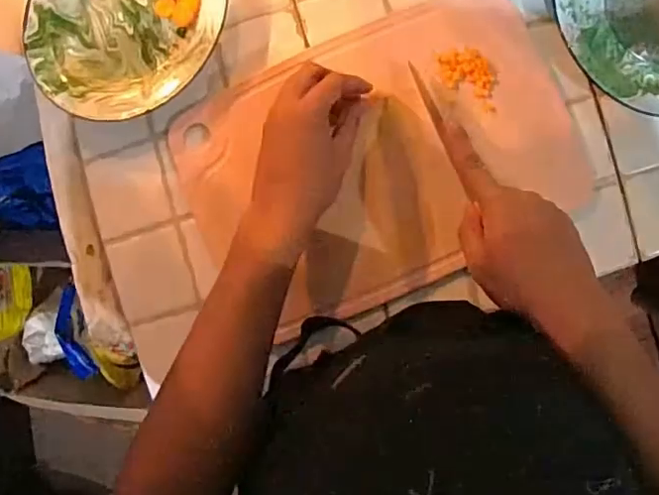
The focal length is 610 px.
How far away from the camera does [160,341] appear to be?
568 millimetres

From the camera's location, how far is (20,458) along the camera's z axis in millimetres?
1489

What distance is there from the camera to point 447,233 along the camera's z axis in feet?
1.769

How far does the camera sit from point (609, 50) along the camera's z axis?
519mm

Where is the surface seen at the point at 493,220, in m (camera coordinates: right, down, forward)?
(0.122, -0.020, 0.445)

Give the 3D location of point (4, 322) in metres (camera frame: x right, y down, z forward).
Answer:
(-0.540, 0.129, 0.901)

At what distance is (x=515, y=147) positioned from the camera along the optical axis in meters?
0.523

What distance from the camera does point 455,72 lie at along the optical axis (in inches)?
20.61

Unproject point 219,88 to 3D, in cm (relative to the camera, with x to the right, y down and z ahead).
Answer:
(-10.4, -14.7, 54.9)

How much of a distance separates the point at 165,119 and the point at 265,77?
0.338 feet

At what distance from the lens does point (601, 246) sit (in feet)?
1.763

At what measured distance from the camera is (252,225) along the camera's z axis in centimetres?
46.8

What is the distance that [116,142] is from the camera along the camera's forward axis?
561 mm
